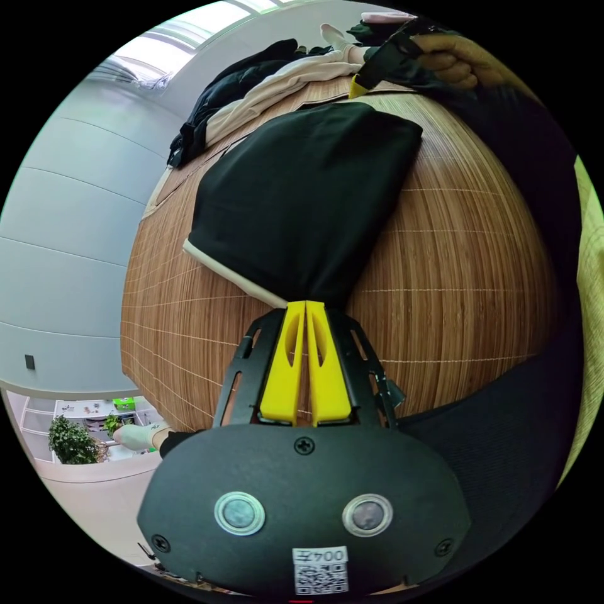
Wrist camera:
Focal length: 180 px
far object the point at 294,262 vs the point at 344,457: The point at 294,262.
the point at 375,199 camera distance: 15.9cm.
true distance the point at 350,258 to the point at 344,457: 15.9cm.
